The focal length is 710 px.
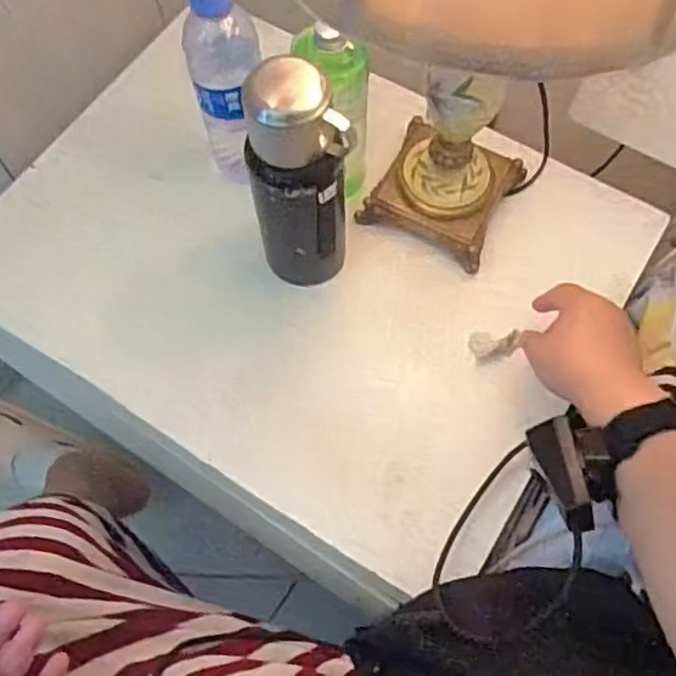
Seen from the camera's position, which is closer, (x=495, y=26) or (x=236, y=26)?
(x=495, y=26)

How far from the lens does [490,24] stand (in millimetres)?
340

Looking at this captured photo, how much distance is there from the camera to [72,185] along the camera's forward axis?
731 mm

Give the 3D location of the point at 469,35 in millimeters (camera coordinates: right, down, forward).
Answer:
(64, -146, 342)

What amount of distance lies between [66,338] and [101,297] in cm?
6.0

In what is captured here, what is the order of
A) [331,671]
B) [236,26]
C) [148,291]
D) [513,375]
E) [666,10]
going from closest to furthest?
[666,10] < [331,671] < [236,26] < [513,375] < [148,291]

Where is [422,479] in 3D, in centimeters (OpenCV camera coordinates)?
(7.2, 12.0, 59.8)

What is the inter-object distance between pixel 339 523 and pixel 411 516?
0.196ft

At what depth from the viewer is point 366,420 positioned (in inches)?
24.04

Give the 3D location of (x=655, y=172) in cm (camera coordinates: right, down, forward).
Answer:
(34.7, -18.1, 77.1)

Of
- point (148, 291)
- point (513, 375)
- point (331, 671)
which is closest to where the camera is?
point (331, 671)

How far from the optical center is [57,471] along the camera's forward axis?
33.59 inches

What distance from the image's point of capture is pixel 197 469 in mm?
624

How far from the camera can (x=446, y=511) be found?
589mm

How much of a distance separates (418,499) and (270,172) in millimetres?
291

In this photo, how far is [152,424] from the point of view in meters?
0.629

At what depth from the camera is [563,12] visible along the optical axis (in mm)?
336

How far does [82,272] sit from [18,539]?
0.892 ft

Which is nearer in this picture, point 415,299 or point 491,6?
point 491,6

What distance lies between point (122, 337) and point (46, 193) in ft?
0.554

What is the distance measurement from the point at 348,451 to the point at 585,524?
0.735ft

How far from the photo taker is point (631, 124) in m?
0.643
